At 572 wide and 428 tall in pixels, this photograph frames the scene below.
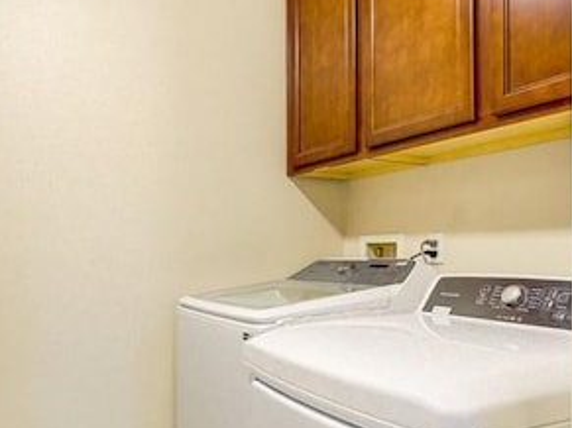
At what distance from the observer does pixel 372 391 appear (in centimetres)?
85

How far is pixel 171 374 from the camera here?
2022mm

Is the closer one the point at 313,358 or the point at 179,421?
the point at 313,358

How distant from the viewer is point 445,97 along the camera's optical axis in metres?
1.60

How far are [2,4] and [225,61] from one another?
2.69 feet

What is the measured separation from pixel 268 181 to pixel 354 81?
573 mm

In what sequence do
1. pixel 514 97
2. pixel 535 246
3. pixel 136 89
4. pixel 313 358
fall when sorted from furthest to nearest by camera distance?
pixel 136 89, pixel 535 246, pixel 514 97, pixel 313 358

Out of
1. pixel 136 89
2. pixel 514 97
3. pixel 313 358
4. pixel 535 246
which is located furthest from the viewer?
pixel 136 89

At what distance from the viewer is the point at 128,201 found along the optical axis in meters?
2.01

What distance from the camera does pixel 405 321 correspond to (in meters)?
1.55

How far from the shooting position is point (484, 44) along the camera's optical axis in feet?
4.90

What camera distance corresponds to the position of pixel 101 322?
1919mm

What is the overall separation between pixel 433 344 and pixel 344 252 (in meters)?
1.31

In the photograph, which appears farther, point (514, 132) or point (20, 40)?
point (20, 40)

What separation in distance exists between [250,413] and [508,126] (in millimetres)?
1001

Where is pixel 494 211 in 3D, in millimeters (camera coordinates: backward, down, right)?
(-1804, 0, 692)

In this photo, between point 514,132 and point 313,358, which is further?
point 514,132

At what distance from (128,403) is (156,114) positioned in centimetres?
111

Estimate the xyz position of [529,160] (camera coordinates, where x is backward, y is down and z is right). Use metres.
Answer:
(-1.71, -0.16, 0.76)

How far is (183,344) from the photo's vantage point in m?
1.89

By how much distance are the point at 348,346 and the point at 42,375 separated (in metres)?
1.24

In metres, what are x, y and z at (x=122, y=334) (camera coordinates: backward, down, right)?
(-1.95, 0.47, -0.62)

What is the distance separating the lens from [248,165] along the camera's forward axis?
226 centimetres
